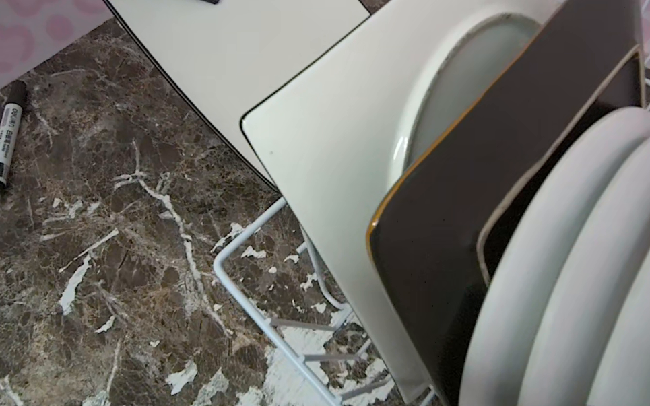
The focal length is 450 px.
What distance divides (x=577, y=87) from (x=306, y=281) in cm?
24.6

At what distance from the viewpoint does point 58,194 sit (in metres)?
0.448

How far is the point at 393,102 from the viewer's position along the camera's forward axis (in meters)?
0.198

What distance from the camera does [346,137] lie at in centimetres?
19.1

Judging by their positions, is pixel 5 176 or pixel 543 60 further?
pixel 5 176

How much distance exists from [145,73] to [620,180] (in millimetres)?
493

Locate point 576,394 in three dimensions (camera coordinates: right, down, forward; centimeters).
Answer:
(9.5, 6.7, 17.0)

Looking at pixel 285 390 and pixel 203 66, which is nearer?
pixel 285 390

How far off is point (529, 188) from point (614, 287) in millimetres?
46

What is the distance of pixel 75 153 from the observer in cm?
47.3

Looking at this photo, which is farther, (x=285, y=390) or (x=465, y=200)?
(x=285, y=390)

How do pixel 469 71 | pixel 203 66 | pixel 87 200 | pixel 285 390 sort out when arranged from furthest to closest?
pixel 87 200 → pixel 203 66 → pixel 285 390 → pixel 469 71

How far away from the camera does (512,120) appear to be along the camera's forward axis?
0.177 m

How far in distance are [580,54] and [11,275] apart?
459 mm

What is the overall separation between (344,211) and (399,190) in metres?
0.042

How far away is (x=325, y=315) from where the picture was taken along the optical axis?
0.359 m

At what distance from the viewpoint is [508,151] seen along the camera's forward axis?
0.177 meters

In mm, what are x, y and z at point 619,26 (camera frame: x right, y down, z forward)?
(138, -78, 203)

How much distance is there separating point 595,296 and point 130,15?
38.8cm

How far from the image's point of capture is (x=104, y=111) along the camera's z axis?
0.500 m

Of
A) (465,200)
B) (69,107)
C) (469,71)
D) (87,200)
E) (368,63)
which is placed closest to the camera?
(465,200)

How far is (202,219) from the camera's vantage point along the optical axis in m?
0.414

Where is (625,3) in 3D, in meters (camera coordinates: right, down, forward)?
(0.145, -0.090, 0.207)
